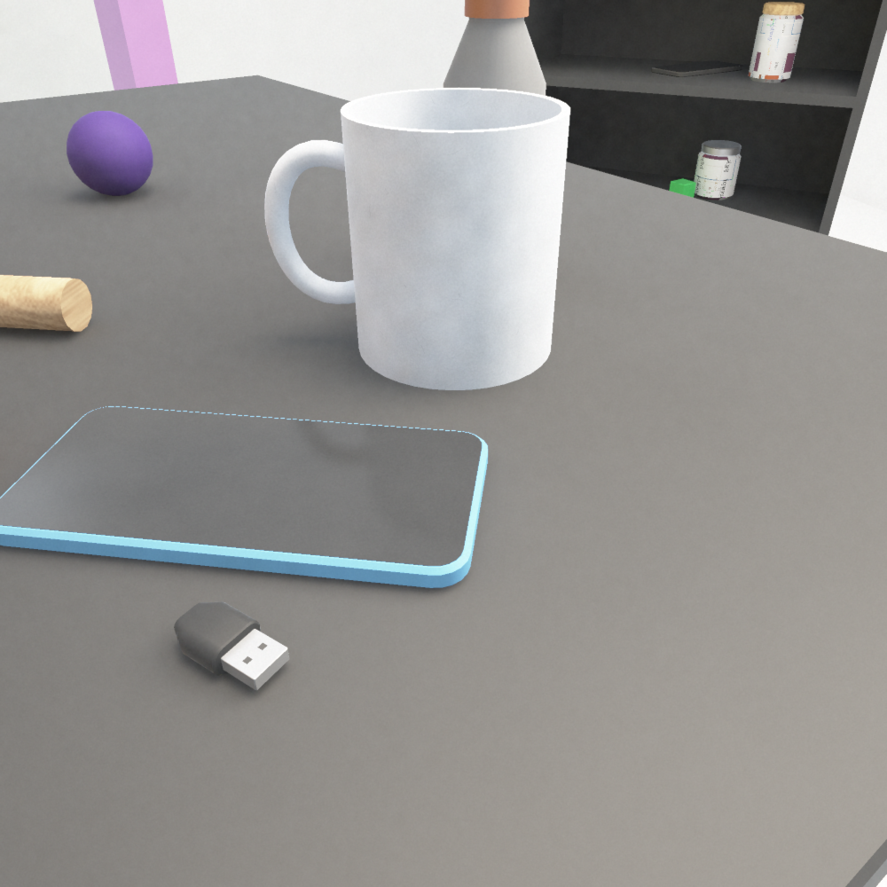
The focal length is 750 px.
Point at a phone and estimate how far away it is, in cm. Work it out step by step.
Pixel: (256, 495)
Edge pixels: (30, 469), (478, 512)
Apparent size = sqrt((478 - 30)**2 + (512 - 469)**2) = 450 px
Actual size ~ 15.3 cm
Distance from the camera = focal length * actual size / apparent size = 750 * 15.3 / 450 = 25.5 cm
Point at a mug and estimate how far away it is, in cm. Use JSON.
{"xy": [442, 231], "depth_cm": 27.7}
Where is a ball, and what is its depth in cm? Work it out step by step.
Pixel: (109, 153)
Edge pixels: (81, 181), (137, 125)
Apparent size = sqrt((137 - 81)**2 + (181 - 125)**2) = 79 px
Actual size ~ 5.5 cm
Distance from the camera = focal length * actual size / apparent size = 750 * 5.5 / 79 = 52.2 cm
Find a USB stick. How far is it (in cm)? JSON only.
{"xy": [229, 643], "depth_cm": 19.1}
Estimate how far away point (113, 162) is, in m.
0.517
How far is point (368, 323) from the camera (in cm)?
31.8
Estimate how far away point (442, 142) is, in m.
0.259
